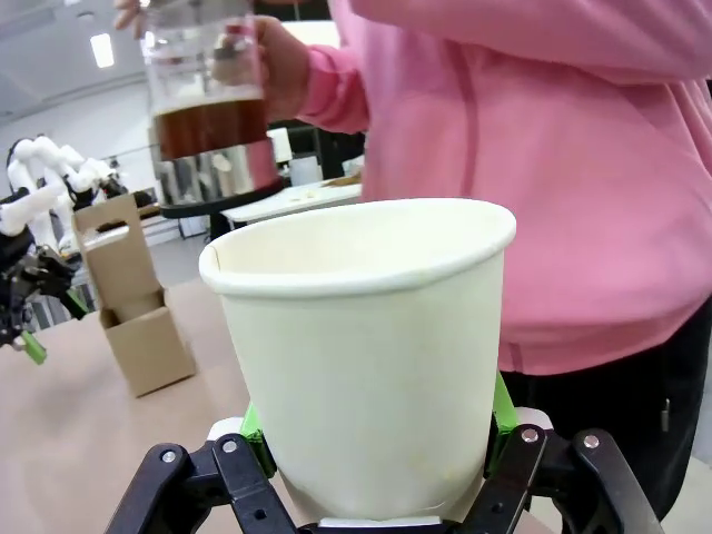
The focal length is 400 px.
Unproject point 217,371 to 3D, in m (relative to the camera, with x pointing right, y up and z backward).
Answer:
(-0.167, -0.115, -0.459)

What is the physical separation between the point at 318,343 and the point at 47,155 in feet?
7.552

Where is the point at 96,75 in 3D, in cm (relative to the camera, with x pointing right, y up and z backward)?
(-349.1, 269.0, -416.2)

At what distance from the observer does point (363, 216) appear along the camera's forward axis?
0.140 m

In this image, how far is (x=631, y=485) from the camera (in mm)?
69

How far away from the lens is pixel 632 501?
0.213ft

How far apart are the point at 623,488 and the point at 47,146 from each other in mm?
2338

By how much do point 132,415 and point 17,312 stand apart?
0.173 meters

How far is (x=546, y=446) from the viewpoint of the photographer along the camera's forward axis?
0.093m

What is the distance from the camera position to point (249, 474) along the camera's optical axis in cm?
8.8

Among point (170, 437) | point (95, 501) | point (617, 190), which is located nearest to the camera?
point (617, 190)

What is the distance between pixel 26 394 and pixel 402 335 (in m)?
0.638

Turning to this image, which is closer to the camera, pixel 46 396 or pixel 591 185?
pixel 591 185

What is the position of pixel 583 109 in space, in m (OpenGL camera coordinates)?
(0.139, 0.101, -0.206)

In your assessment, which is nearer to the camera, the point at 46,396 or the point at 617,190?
the point at 617,190

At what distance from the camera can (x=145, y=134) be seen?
17.194 ft

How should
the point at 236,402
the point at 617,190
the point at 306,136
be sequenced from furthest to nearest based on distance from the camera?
the point at 306,136 → the point at 236,402 → the point at 617,190

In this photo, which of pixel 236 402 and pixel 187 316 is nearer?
pixel 236 402

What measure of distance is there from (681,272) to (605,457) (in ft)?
0.633

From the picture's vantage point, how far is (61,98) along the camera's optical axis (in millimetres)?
4473

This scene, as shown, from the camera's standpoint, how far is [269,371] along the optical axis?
0.081 metres

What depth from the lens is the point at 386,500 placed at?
3.51 inches

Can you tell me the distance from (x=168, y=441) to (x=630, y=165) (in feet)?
1.445
